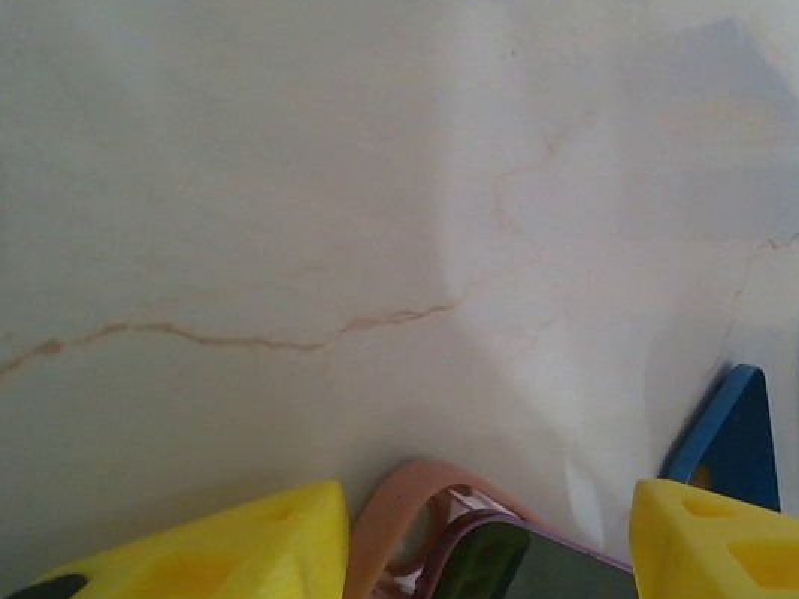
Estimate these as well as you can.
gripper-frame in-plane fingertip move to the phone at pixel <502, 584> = right 0.3 centimetres, down 3.9 centimetres
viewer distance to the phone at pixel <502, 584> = 12.5 centimetres
